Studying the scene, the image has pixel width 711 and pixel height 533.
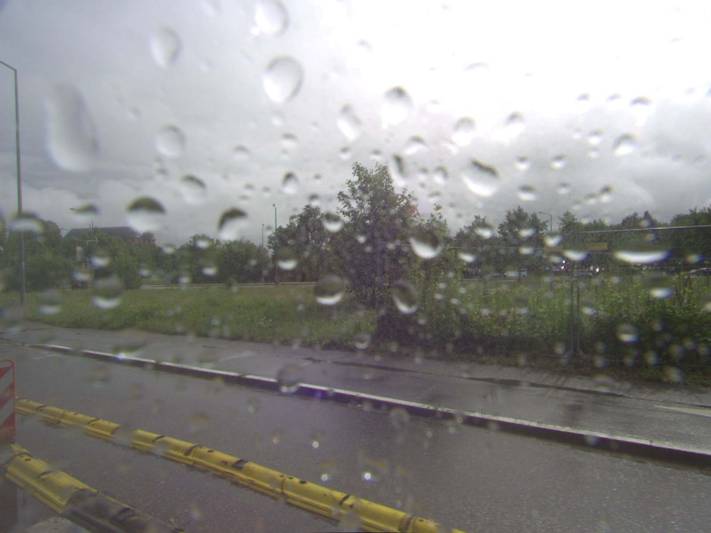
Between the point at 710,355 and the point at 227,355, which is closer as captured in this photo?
the point at 710,355

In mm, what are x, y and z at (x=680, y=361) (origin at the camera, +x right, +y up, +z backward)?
(4373, -1230, -5777)

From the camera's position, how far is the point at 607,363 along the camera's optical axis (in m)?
6.32

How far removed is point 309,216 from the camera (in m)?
54.4

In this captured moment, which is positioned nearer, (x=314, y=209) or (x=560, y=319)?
(x=560, y=319)

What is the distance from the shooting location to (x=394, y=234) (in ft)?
55.2

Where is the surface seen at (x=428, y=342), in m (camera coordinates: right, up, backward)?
(1.35, -1.35, -8.08)

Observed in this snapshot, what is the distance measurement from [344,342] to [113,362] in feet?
13.7

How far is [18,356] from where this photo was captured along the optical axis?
12.8 ft

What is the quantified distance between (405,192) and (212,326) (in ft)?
28.2

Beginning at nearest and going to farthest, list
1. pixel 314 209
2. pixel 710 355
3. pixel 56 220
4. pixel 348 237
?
pixel 710 355 → pixel 348 237 → pixel 56 220 → pixel 314 209

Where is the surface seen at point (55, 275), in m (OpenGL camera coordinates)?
(-24.47, -0.66, -36.04)

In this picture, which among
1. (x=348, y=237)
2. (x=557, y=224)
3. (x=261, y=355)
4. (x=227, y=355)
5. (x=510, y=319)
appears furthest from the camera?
(x=557, y=224)

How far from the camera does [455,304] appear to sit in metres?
7.90

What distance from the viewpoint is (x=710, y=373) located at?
5639 mm

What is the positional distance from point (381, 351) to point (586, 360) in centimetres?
326

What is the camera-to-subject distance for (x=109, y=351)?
28.0 ft

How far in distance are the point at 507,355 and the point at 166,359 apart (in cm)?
591

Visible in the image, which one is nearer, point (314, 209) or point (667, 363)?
point (667, 363)

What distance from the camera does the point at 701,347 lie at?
18.8 feet

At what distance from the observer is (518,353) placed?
700 centimetres

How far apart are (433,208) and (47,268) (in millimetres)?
38517

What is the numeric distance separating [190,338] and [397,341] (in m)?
4.87
